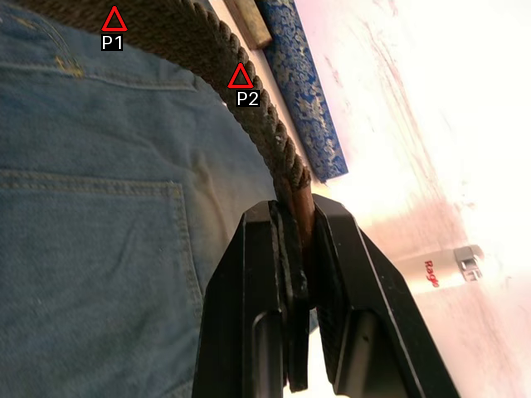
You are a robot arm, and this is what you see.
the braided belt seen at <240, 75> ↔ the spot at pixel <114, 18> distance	1.7 inches
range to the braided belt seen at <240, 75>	3.3 inches
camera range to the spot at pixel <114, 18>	3.7 inches
